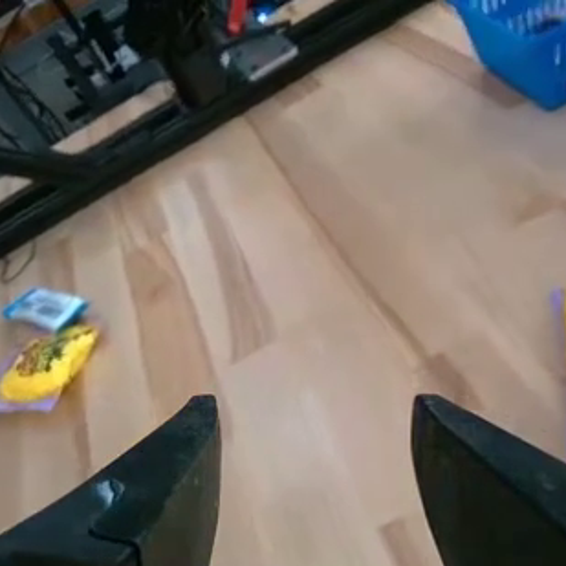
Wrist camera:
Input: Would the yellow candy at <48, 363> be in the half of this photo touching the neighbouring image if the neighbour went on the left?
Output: yes
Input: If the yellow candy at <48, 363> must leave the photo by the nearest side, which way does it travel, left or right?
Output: left
